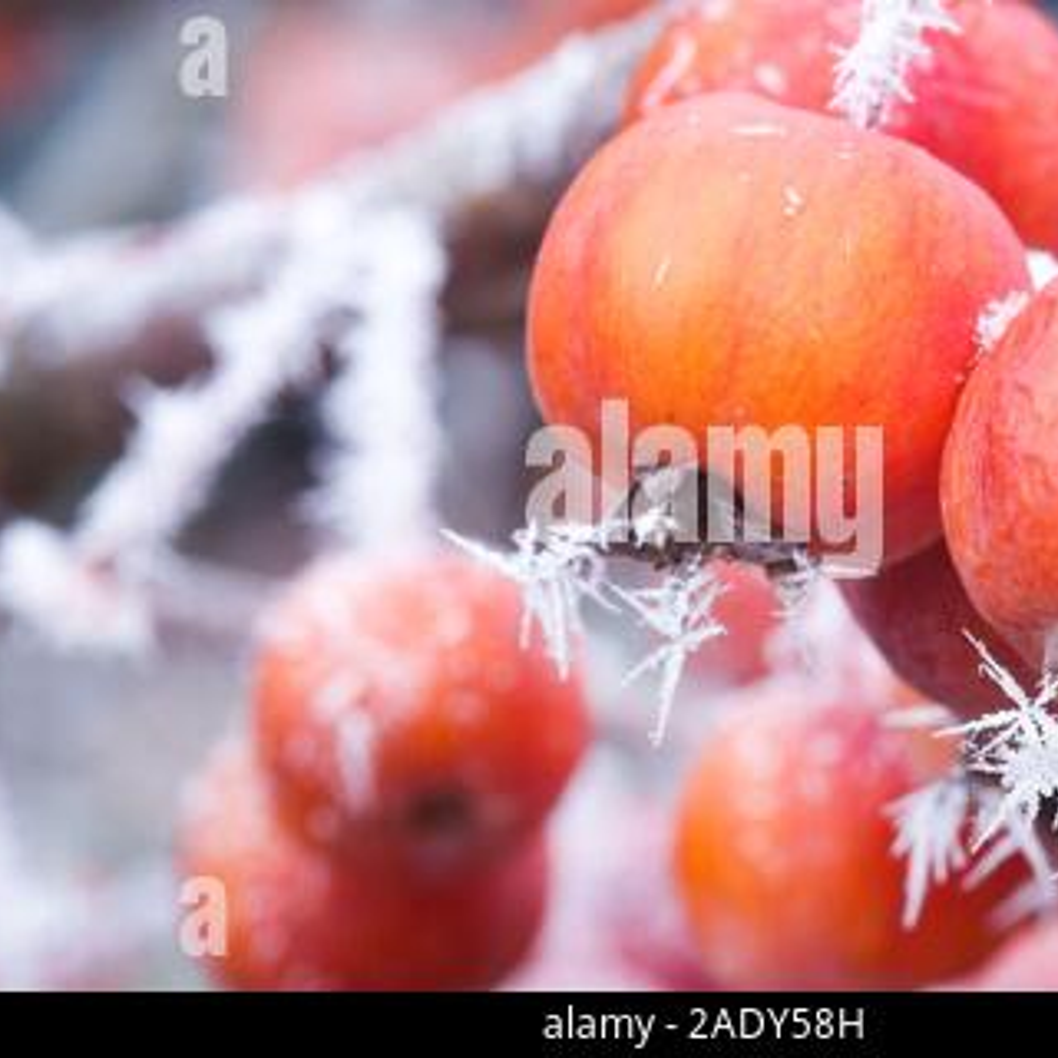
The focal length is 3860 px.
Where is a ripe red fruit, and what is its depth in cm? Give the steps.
Location: (768, 289)
Edges: (543, 249), (973, 335)
Apparent size = sqrt((973 - 543)**2 + (335 - 249)**2) = 439 px
Physical size ~ 2.3 cm
Distance = focal length * physical size / apparent size = 3860 * 2.3 / 439 = 20.2 cm
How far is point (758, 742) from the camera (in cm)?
26.7
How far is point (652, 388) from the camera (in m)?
0.203
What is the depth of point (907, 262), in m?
0.202
